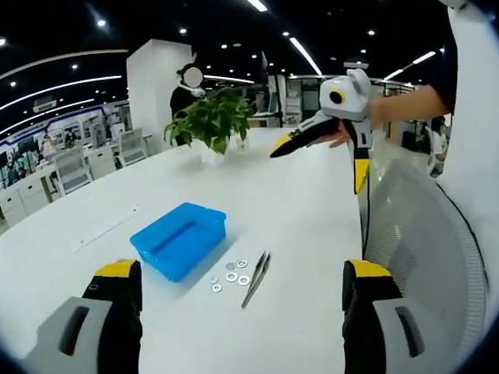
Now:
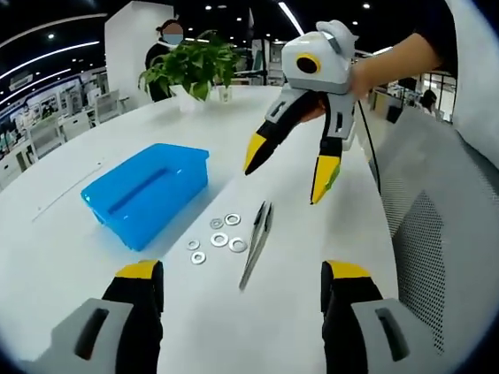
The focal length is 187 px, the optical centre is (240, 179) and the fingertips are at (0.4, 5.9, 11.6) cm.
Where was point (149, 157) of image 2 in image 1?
[180, 214]
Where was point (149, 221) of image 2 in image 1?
[184, 263]
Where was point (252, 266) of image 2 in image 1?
[252, 294]
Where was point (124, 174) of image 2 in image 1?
[162, 226]
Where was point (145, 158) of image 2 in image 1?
[177, 215]
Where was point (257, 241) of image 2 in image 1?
[256, 279]
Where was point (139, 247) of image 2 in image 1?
[176, 279]
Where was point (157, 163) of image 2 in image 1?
[187, 217]
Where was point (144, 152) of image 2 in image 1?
[176, 210]
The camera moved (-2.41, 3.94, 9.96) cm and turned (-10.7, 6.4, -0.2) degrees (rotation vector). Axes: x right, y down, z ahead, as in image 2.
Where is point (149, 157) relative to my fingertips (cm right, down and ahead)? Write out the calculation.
Same point in image 1: (180, 214)
Lens distortion: too large to triangulate
Depth by eye ~ 29.2 cm
Right of the camera ~ -15.7 cm
Down from the camera ~ -3.7 cm
Offset = (right, down, depth) - fingertips = (-15.7, -3.7, 29.2) - (0.4, 5.9, 11.6) = (-16.1, -9.6, 17.6) cm
Between the fingers? no
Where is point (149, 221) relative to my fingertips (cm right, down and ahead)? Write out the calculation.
Same point in image 1: (184, 263)
Lens distortion: large, but it mostly cancels out here
Without the rotation = (184, 263) rotated by (10.7, -6.4, 0.2) degrees = (165, 226)
Disparity in x = 165 - 149 = 16 px
Pixels from centre = 165 - 240 = -75 px
Depth = (focal length * move right - pixels from centre * move ahead) / disparity = (187 * (-2.41) - (-75) * 9.96) / 16 = (-450.67 - (-747)) / 16 = 296.33 / 16 = 18.5 cm
Right of the camera ~ -10.1 cm
Down from the camera ~ 4.6 cm
Offset = (right, down, depth) - fingertips = (-10.1, 4.6, 18.5) - (0.4, 5.9, 11.6) = (-10.5, -1.3, 6.9) cm
Between the fingers? no
